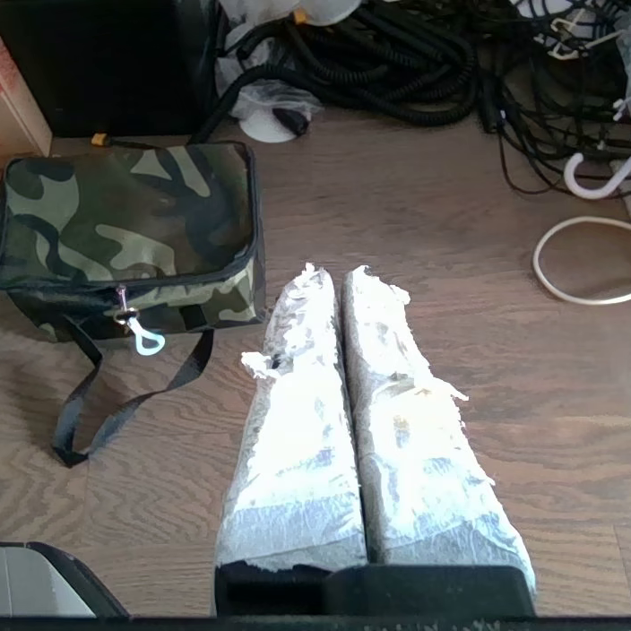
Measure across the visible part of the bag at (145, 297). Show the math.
Actual size ≈ 28.6 cm
Opposite edges: (26, 314), (262, 282)
Size in the image = √((262 - 26)² + (314 - 282)²) = 238 px
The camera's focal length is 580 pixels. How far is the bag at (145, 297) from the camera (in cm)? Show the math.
Depth = focal length × actual size / size in the image = 580 × 28.6 / 238 = 69.7 cm
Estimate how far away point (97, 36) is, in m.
0.782
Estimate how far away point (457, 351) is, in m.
0.756
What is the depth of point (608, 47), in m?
0.886
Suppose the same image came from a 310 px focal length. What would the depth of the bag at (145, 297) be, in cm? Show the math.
Depth = focal length × actual size / size in the image = 310 × 28.6 / 238 = 37.3 cm
